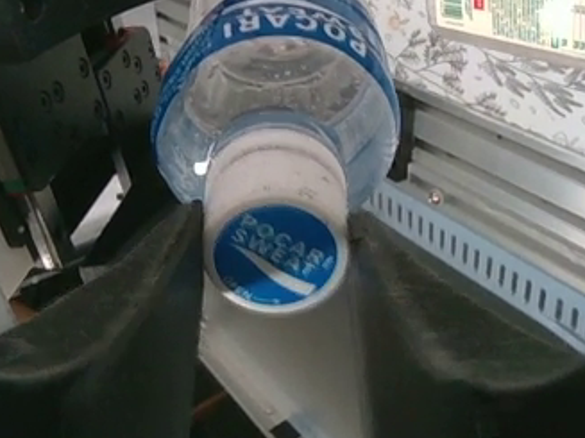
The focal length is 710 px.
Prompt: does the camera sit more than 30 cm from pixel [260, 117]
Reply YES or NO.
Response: NO

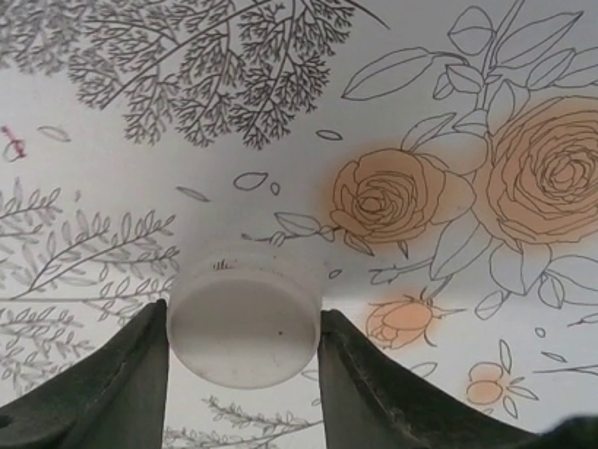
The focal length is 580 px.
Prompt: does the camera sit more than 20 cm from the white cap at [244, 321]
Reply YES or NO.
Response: NO

